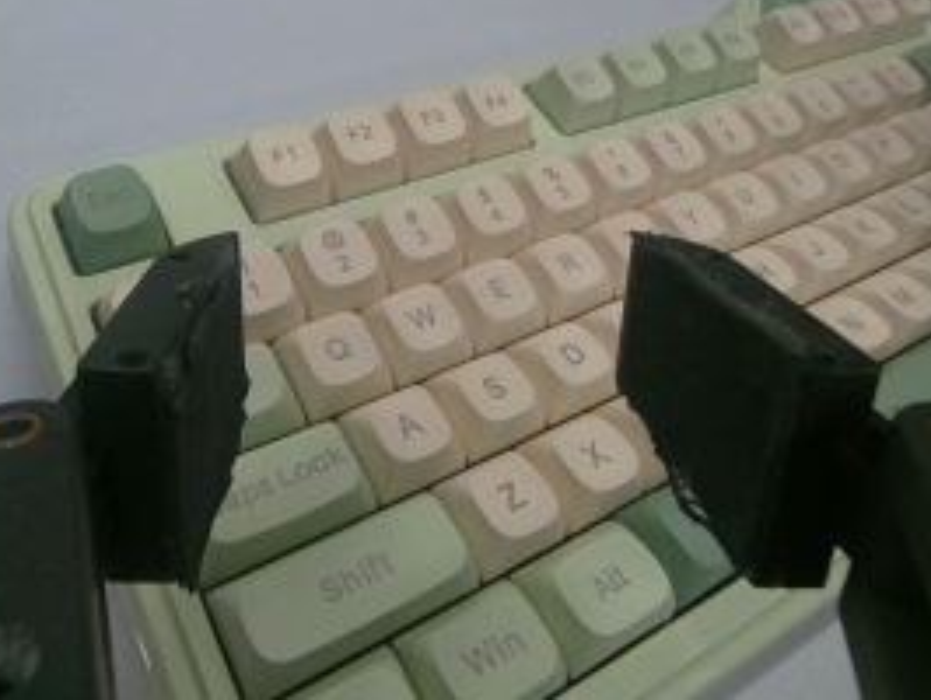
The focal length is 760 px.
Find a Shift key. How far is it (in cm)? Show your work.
Location: (302, 614)
Edge pixels: (228, 651), (458, 541)
Size in the image = √((458 - 228)² + (651 - 541)²) = 255 px
Actual size ≈ 3.9 cm
Depth = focal length × actual size / size in the image = 760 × 3.9 / 255 = 11.6 cm
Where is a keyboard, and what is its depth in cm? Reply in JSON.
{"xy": [456, 551], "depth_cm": 12.2}
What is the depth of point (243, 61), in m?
0.246
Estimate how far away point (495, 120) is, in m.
0.181
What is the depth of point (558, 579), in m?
0.122
